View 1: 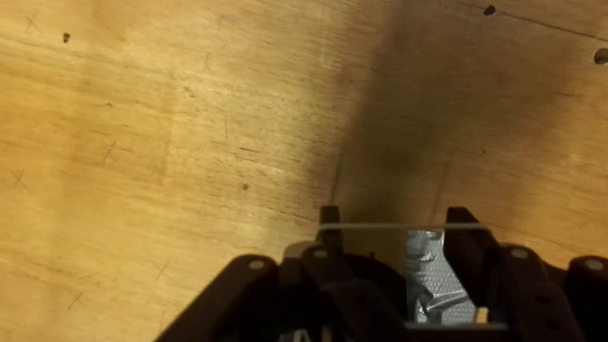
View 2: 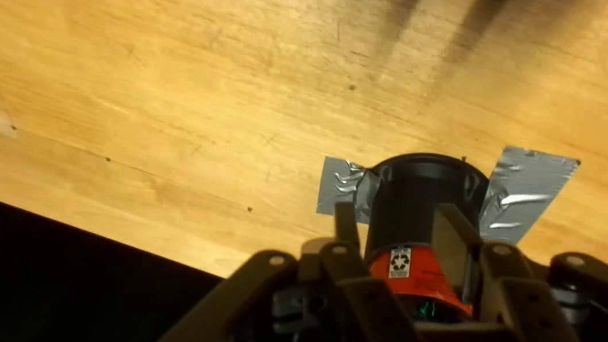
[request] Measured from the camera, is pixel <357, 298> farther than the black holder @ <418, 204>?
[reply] nope
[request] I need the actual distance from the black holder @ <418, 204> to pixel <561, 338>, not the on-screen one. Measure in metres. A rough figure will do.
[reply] approx. 0.20 metres
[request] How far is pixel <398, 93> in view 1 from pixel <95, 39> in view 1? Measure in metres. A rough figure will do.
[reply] approx. 0.18 metres
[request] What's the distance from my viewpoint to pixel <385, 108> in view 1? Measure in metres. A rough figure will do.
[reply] approx. 0.25 metres
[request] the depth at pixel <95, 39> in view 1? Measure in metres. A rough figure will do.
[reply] approx. 0.26 metres
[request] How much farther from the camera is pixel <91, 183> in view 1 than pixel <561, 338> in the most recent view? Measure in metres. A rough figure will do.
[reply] 0.20 metres
